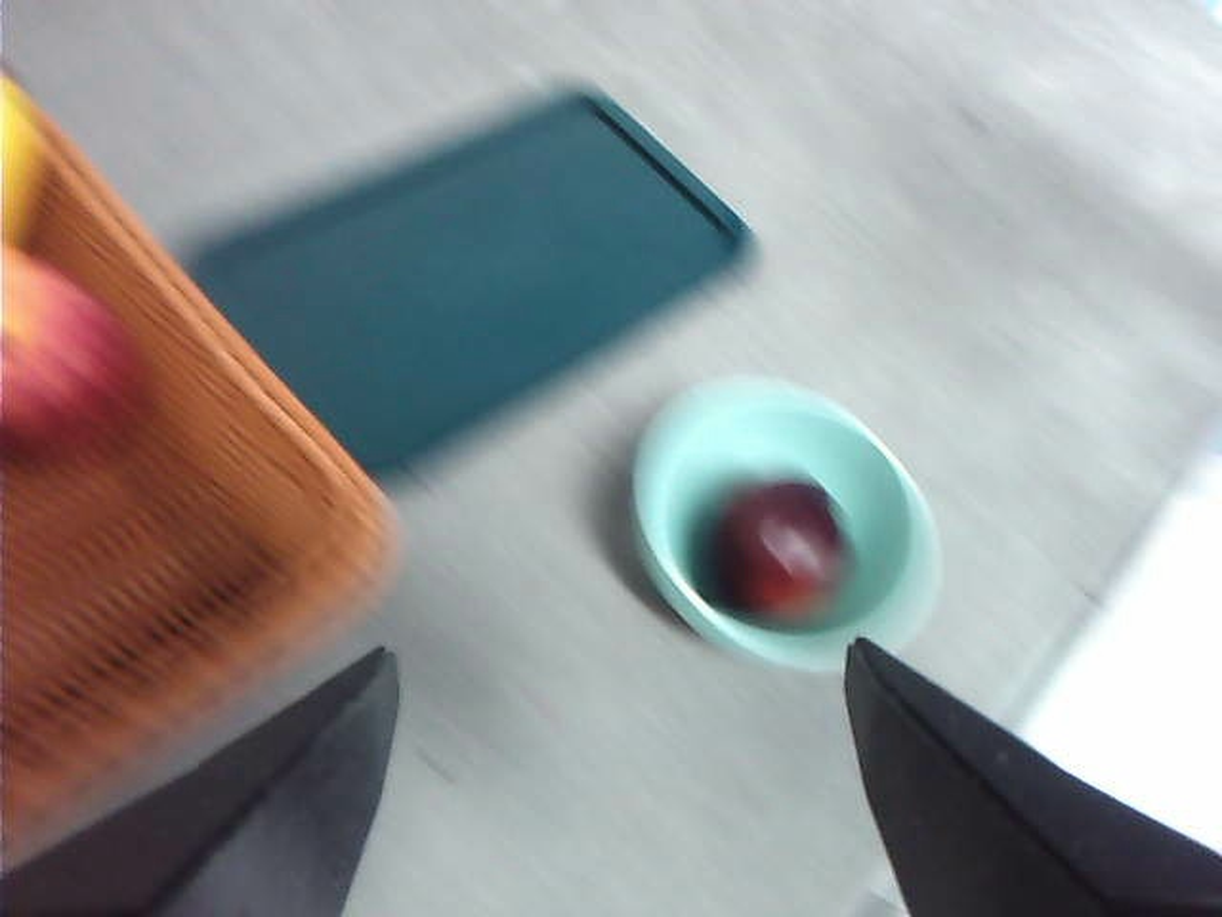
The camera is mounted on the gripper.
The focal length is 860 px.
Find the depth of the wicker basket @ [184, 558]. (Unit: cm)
about 33.1 centimetres
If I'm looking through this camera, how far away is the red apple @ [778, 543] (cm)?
about 34.0 centimetres
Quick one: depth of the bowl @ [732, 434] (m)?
about 0.396 metres
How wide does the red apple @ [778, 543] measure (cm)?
about 5.3 centimetres
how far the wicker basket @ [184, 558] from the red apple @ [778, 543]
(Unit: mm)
about 227 millimetres
